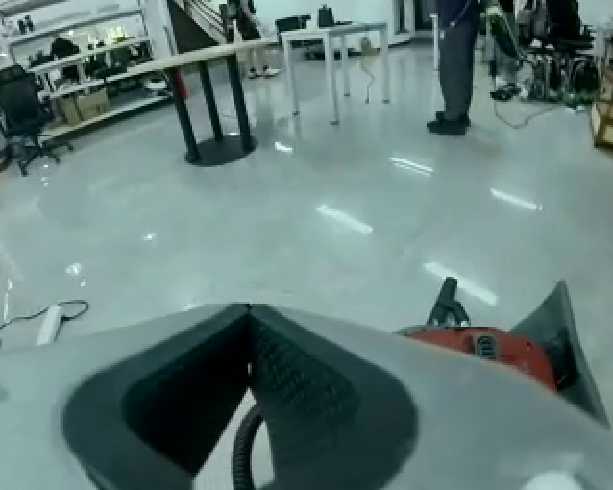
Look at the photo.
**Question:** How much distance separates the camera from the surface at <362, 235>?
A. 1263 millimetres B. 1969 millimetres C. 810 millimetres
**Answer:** A

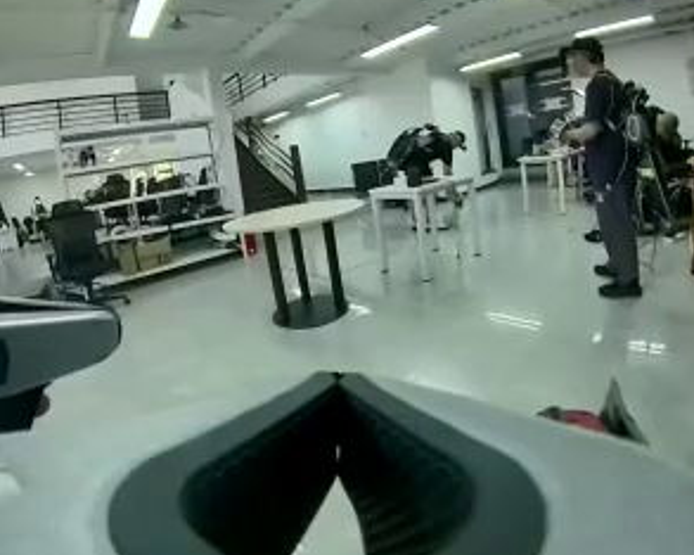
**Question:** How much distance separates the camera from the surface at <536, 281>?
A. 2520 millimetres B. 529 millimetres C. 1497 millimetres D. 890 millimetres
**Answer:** A

